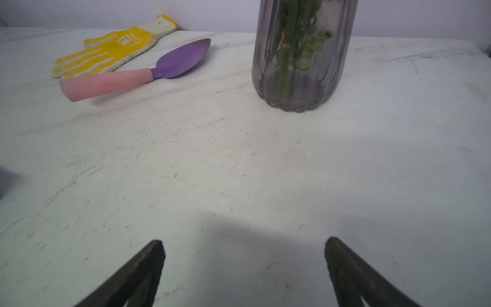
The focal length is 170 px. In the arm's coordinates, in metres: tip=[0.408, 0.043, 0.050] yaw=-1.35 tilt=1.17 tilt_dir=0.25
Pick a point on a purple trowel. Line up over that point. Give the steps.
Purple trowel: pixel (86, 86)
Spot straight below the gripper: (246, 261)
Error right in the image ≈ -0.193 m
Error up in the image ≈ 0.166 m
Image right, in the arm's axes = (cos(yaw), sin(yaw)) = (cos(-1.35), sin(-1.35)) = (0.219, -0.976)
Image up, in the arm's axes = (-sin(yaw), cos(yaw)) = (0.976, 0.219)
Move = error right * image right + error up * image up = -0.193 * (0.219, -0.976) + 0.166 * (0.976, 0.219) = (0.120, 0.225) m
Target = tip + move = (0.408, 0.043) + (0.120, 0.225) = (0.528, 0.268) m
Length of the move = sqrt(0.120^2 + 0.225^2) = 0.255 m
Lined up already (within 0.02 m)? 0.255 >= 0.02, so no
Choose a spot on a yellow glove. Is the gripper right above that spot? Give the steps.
Yellow glove: pixel (111, 49)
Spot straight below the gripper: (246, 261)
Error right in the image ≈ -0.253 m
Error up in the image ≈ 0.320 m
Image right, in the arm's axes = (cos(yaw), sin(yaw)) = (cos(-1.35), sin(-1.35)) = (0.219, -0.976)
Image up, in the arm's axes = (-sin(yaw), cos(yaw)) = (0.976, 0.219)
Move = error right * image right + error up * image up = -0.253 * (0.219, -0.976) + 0.320 * (0.976, 0.219) = (0.257, 0.317) m
Target = tip + move = (0.408, 0.043) + (0.257, 0.317) = (0.665, 0.360) m
Length of the move = sqrt(0.257^2 + 0.317^2) = 0.408 m
Lined up (within 0.02 m)? 0.408 >= 0.02, so no
